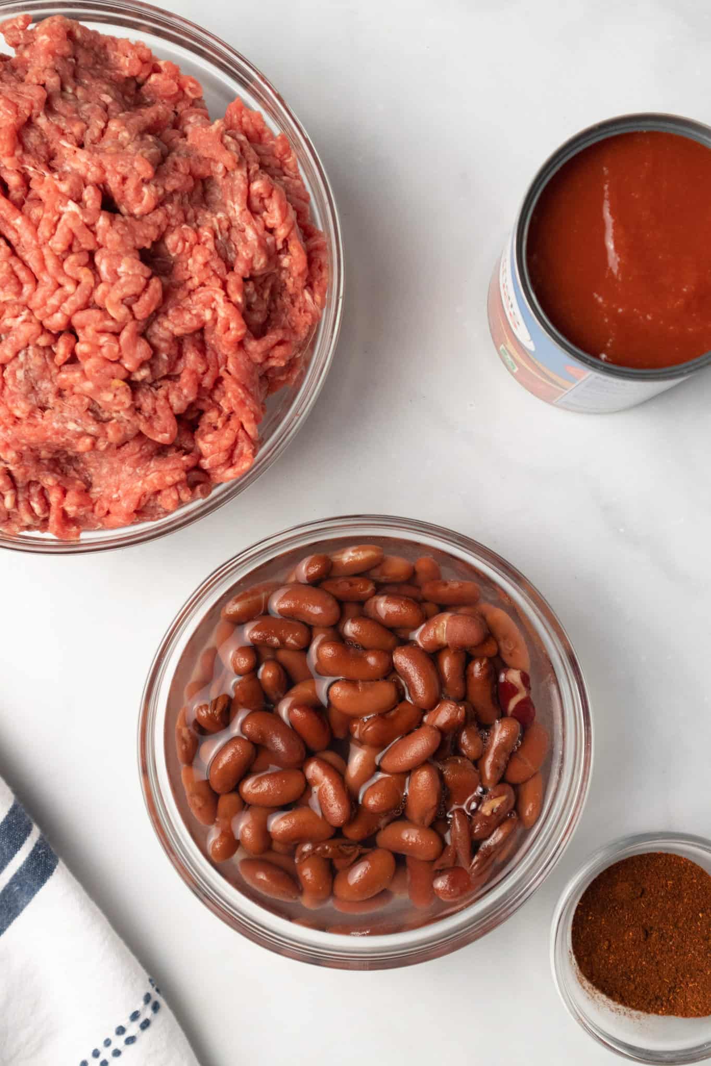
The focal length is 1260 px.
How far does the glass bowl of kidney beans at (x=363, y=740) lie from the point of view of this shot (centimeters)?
It's about 37 centimeters away.
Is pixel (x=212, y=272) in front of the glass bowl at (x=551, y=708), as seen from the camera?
yep
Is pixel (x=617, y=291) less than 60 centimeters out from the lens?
yep
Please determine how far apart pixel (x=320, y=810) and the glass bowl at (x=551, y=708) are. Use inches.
~3 inches
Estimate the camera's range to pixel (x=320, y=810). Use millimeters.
Depth: 370 millimeters.
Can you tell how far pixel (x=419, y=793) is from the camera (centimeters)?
Maybe 36 centimeters.
